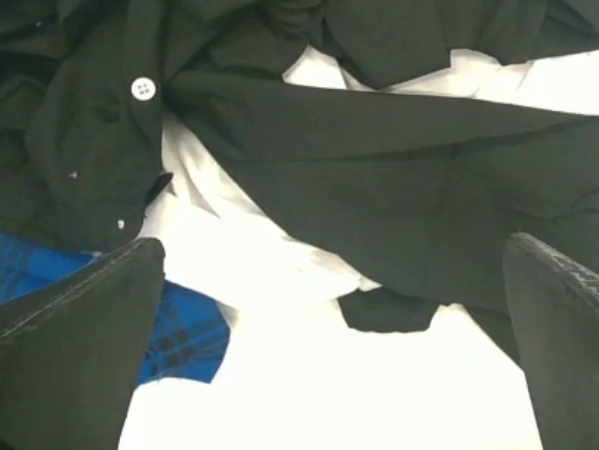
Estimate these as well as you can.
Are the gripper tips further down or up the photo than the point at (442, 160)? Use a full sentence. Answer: In the photo, the gripper tips appear further down.
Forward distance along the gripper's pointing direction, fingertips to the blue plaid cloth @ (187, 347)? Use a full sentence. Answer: The remaining forward travel before the fingers are even with the blue plaid cloth is 5.8 centimeters.
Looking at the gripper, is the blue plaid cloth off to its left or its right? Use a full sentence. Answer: Relative to the end effector, the blue plaid cloth falls on the left.
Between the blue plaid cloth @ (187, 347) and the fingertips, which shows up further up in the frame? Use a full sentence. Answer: In the frame, the fingertips appear further up.
